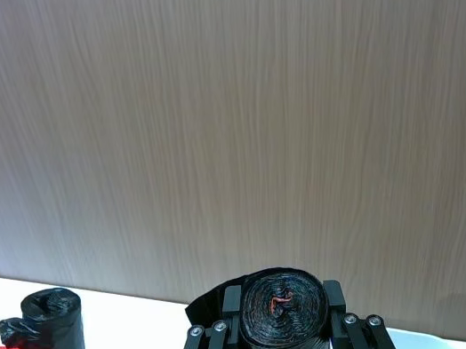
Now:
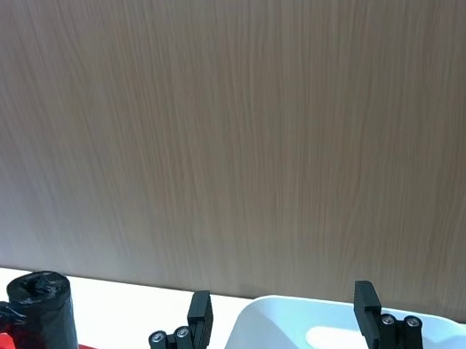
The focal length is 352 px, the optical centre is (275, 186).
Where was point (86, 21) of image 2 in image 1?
[100, 47]
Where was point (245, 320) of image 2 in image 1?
hidden
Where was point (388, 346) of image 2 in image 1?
on the gripper
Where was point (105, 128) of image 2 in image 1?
[114, 147]
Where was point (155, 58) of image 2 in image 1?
[164, 82]
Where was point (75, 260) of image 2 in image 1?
[80, 274]
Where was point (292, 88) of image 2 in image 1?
[295, 112]
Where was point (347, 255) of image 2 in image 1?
[347, 272]
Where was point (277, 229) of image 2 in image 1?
[280, 246]
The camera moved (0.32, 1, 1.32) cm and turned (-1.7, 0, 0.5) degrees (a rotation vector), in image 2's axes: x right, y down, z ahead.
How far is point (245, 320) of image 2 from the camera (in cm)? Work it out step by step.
Match in image 1: hidden, so can't triangulate
Depth by eye ≈ 30.8 cm
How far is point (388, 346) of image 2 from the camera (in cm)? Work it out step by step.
Match in image 1: it moves with the camera, so can't triangulate
Depth by eye ≈ 12.6 cm
